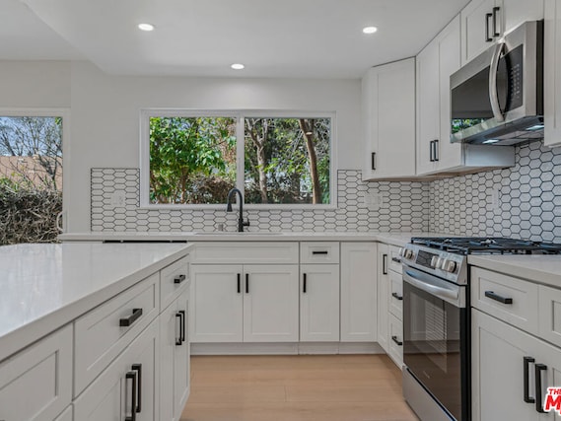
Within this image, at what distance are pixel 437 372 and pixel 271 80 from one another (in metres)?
2.77

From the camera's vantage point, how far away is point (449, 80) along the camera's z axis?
8.26 feet

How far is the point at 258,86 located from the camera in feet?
11.8

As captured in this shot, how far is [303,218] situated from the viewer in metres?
3.62

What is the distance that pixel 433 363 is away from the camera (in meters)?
1.93

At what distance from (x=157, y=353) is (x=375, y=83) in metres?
2.77

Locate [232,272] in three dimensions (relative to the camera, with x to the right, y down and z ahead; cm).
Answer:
(-38, 48, 300)

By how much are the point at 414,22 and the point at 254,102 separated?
5.11 ft

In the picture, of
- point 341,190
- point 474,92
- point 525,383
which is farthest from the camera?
point 341,190

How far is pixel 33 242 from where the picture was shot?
3658 mm

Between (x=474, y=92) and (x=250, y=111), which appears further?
(x=250, y=111)

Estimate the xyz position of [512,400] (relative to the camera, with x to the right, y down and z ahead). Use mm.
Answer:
(817, 671, 1369)

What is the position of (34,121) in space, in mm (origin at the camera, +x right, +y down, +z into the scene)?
(-2343, -843, 3635)

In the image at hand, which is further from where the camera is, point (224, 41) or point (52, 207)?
point (52, 207)

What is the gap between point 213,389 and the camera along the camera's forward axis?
2446 mm

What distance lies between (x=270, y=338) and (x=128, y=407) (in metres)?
1.97

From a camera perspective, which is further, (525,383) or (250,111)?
(250,111)

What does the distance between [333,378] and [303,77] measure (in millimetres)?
2554

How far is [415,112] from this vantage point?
10.1 feet

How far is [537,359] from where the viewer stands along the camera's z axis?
1.25 m

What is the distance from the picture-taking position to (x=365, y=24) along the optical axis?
8.38 ft

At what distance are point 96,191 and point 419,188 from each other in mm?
3002

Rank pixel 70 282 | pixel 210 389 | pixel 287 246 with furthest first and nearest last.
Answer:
1. pixel 287 246
2. pixel 210 389
3. pixel 70 282
